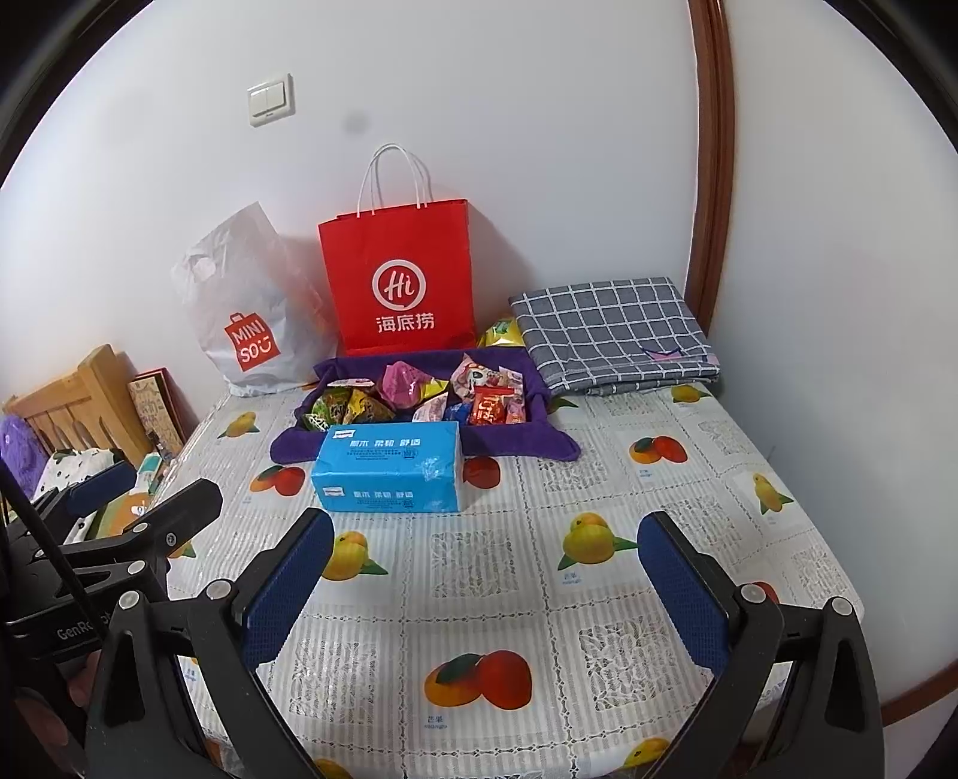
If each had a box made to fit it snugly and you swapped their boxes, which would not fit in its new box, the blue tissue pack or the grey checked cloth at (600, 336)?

the grey checked cloth

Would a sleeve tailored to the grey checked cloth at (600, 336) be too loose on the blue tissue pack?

yes

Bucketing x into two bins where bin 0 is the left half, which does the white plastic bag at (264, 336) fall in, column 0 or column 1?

column 0

